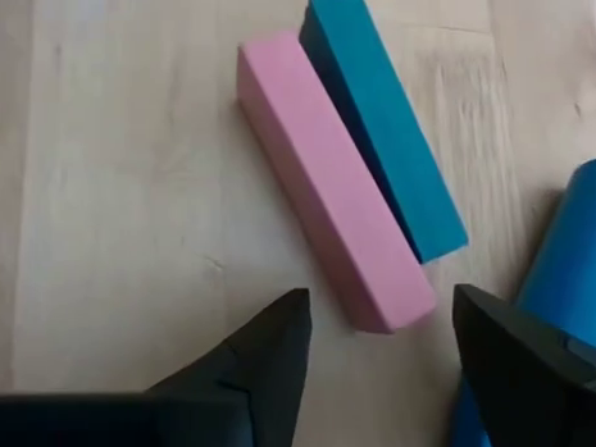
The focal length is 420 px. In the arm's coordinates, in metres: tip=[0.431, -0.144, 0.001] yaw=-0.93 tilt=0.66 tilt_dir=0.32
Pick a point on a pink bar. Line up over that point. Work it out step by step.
Pink bar: pixel (328, 192)
Spot straight below the gripper: (378, 302)
Offset right in the picture ≈ -0.017 m
Offset up in the picture ≈ 0.022 m
Picture right, in the arm's axes = (cos(yaw), sin(yaw)) = (cos(-0.93), sin(-0.93)) = (0.598, -0.802)
Picture up, in the arm's axes = (-sin(yaw), cos(yaw)) = (0.802, 0.598)
Move = offset right × picture right + offset up × picture up = -0.017 × (0.598, -0.802) + 0.022 × (0.802, 0.598) = (0.007, 0.027) m
New position = tip + move = (0.431, -0.144) + (0.007, 0.027) = (0.438, -0.117) m
Distance to move = √(0.007² + 0.027²) = 0.028 m
Already lined up (within 0.02 m)? 0.028 ≥ 0.02, so no
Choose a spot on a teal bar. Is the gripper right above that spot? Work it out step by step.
Teal bar: pixel (380, 122)
Spot straight below the gripper: (378, 302)
Offset right in the picture ≈ -0.007 m
Offset up in the picture ≈ 0.040 m
Picture right, in the arm's axes = (cos(yaw), sin(yaw)) = (cos(-0.93), sin(-0.93)) = (0.598, -0.802)
Picture up, in the arm's axes = (-sin(yaw), cos(yaw)) = (0.802, 0.598)
Move = offset right × picture right + offset up × picture up = -0.007 × (0.598, -0.802) + 0.040 × (0.802, 0.598) = (0.028, 0.030) m
New position = tip + move = (0.431, -0.144) + (0.028, 0.030) = (0.459, -0.114) m
Distance to move = √(0.028² + 0.030²) = 0.041 m
Lined up (within 0.02 m)? 0.041 ≥ 0.02, so no
